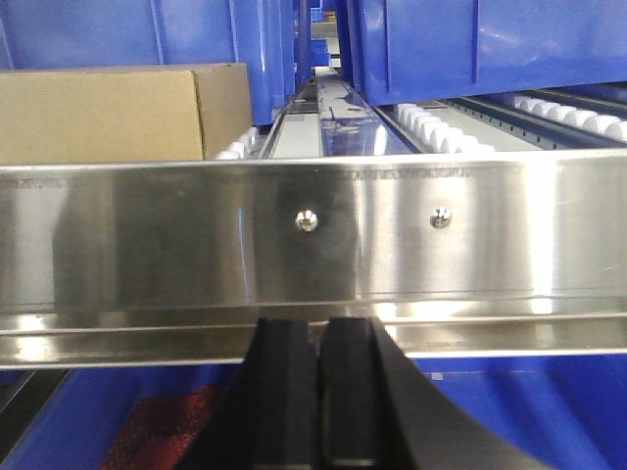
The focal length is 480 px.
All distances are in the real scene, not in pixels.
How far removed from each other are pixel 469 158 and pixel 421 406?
144 mm

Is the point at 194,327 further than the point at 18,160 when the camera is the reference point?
No

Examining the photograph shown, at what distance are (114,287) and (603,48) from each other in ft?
1.993

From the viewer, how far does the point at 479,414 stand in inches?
32.44

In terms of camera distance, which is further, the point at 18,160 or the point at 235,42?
the point at 235,42

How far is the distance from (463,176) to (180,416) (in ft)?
2.549

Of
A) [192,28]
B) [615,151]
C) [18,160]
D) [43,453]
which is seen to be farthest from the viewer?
[43,453]

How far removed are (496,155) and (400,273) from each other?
0.208 feet

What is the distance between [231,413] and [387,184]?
0.140 metres

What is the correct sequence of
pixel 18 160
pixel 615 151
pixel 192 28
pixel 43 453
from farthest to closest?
pixel 43 453 > pixel 192 28 > pixel 18 160 > pixel 615 151

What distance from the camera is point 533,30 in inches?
22.29

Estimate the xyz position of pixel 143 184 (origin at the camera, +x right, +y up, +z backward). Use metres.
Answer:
(-0.070, 0.014, -0.200)

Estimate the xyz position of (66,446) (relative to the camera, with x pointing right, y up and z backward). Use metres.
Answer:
(-0.324, -0.302, -0.635)

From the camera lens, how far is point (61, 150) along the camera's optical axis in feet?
0.939

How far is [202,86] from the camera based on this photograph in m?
0.287

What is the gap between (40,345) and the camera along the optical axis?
0.209 meters

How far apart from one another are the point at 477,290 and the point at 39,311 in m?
0.190

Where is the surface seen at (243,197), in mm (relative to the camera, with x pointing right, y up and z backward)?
(-29, 9, -201)

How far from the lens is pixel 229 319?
0.212 metres

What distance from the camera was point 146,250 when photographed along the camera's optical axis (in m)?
0.205

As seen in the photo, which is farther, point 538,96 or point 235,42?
point 538,96

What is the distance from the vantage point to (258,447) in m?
0.067

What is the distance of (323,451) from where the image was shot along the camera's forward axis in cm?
6.9
